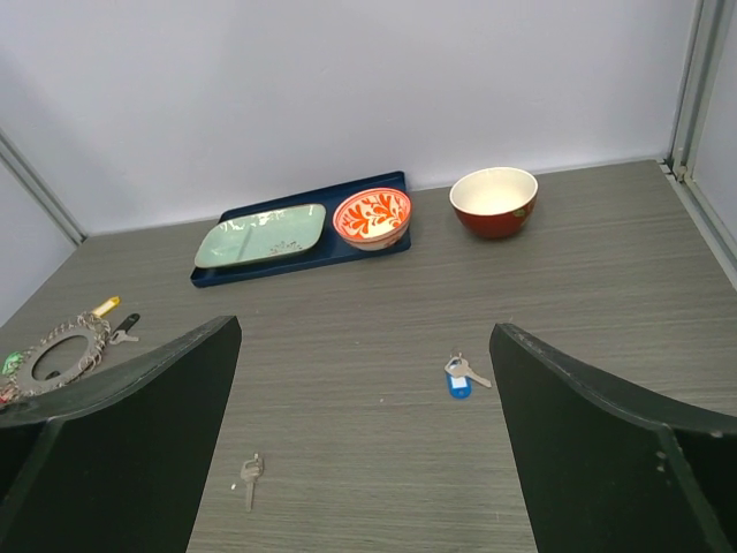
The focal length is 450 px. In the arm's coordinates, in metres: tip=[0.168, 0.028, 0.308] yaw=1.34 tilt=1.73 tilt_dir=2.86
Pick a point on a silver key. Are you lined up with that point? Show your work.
Silver key: pixel (251, 469)
Going straight down, the gripper lands: below the image
Error right in the image ≈ -0.204 m
Error up in the image ≈ 0.118 m
Image right, in the arm's axes = (cos(yaw), sin(yaw)) = (cos(1.34), sin(1.34)) = (0.229, 0.973)
Image up, in the arm's axes = (-sin(yaw), cos(yaw)) = (-0.973, 0.229)
Move = error right · image right + error up · image up = -0.204 · (0.229, 0.973) + 0.118 · (-0.973, 0.229) = (-0.162, -0.171) m
Goal = tip + move = (0.168, 0.028) + (-0.162, -0.171) = (0.006, -0.143) m
Distance to move = √((-0.162)² + (-0.171)²) = 0.236 m
Lined up (within 0.02 m)? 0.236 ≥ 0.02, so no
